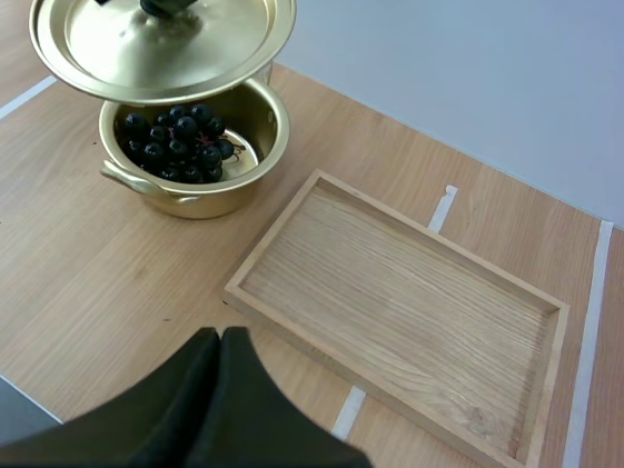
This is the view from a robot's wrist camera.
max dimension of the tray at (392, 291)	26.0 cm.
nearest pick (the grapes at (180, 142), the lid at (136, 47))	The lid.
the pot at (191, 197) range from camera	34.9 cm.
